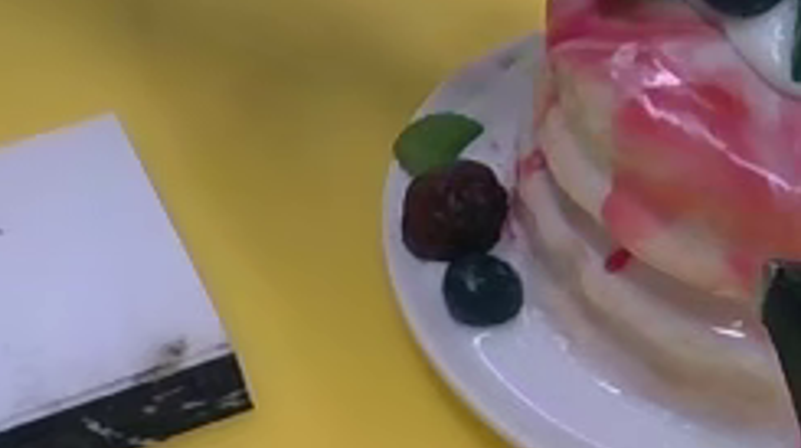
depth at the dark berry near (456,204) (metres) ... 0.24
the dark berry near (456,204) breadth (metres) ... 0.02
